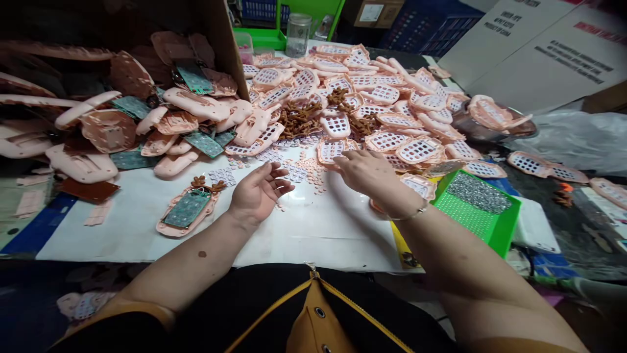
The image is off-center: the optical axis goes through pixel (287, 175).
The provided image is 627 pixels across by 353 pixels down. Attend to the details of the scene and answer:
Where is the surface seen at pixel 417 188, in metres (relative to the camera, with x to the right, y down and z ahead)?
(0.253, 0.033, 0.304)

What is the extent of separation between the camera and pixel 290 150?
1.219 feet

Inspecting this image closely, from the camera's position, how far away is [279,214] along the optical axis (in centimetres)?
29.5

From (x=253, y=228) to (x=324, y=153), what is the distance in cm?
25.8

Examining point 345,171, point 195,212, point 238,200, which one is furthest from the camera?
point 345,171

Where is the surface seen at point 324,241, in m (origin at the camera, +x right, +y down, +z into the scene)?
(0.067, 0.157, 0.282)

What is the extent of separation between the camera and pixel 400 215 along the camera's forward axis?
22.8 cm

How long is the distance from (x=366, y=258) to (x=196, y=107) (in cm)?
47.5

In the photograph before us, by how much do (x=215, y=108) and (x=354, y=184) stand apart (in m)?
0.33

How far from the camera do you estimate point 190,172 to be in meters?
0.32

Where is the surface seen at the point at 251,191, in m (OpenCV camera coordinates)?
(-0.048, 0.029, 0.210)

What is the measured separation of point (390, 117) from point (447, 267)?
15.91 inches

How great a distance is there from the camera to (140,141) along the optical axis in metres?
0.31

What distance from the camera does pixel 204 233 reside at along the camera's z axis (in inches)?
8.39

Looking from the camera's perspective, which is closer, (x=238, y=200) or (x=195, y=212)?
(x=238, y=200)

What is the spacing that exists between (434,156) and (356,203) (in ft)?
0.75

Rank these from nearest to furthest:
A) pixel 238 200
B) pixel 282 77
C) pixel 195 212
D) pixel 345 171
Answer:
pixel 238 200 → pixel 195 212 → pixel 345 171 → pixel 282 77

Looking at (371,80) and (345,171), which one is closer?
(345,171)

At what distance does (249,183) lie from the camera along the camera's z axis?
0.21m

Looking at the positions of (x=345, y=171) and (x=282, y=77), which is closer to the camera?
(x=345, y=171)

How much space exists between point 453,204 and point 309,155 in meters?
0.34

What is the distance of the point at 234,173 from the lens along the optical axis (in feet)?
1.07

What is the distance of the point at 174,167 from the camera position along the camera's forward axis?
295mm
